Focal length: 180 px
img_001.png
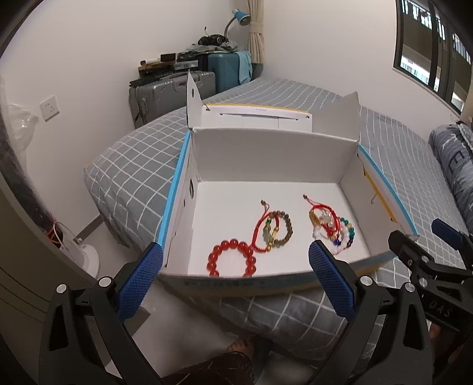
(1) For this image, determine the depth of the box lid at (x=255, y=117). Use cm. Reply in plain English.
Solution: Measured from the camera, the box lid at (x=255, y=117) is 49.6 cm away.
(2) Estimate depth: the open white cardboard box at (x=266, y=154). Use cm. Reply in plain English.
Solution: Seen from the camera, the open white cardboard box at (x=266, y=154) lies at a depth of 32.4 cm.
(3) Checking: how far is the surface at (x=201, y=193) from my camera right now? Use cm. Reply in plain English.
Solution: The surface at (x=201, y=193) sits 34.2 cm from the camera.
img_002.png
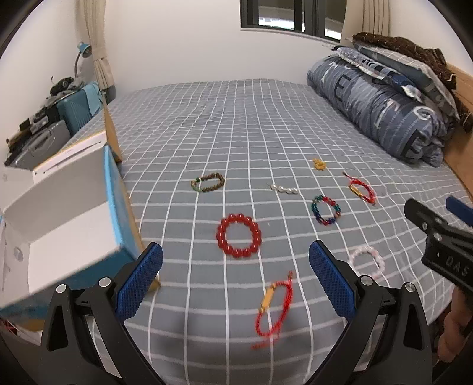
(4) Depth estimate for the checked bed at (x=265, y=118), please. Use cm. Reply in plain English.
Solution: Relative to the camera, the checked bed at (x=265, y=118) sits at a depth of 67.9 cm.
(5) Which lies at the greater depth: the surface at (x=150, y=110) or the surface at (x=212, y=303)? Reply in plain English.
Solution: Checking the surface at (x=150, y=110) against the surface at (x=212, y=303), the farther from the camera turns out to be the surface at (x=150, y=110).
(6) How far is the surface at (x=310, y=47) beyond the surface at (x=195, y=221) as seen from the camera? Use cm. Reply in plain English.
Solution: The camera's distance to the surface at (x=310, y=47) is greater than its distance to the surface at (x=195, y=221) by 53.4 cm.
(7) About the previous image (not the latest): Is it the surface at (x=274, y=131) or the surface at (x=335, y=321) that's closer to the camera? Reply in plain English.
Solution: Comparing the surface at (x=274, y=131) and the surface at (x=335, y=321), the smaller distance from the camera belongs to the surface at (x=335, y=321).
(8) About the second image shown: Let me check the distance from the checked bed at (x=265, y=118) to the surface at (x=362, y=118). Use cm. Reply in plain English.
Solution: The straight-line distance between the checked bed at (x=265, y=118) and the surface at (x=362, y=118) is 42.7 cm.
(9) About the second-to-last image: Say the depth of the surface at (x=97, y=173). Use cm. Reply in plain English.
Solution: Along the camera's viewing axis, the surface at (x=97, y=173) is 39.5 cm out.
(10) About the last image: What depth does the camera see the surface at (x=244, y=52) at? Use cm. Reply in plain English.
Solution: The surface at (x=244, y=52) sits 89.8 cm from the camera.
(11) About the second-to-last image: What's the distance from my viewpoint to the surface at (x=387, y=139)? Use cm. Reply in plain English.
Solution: The distance from the camera to the surface at (x=387, y=139) is 69.8 cm.
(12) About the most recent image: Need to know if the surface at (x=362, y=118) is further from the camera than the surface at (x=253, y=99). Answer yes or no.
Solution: no
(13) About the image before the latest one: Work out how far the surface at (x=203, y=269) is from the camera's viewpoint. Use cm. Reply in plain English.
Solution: Looking through the camera, the surface at (x=203, y=269) is about 24.4 cm away.
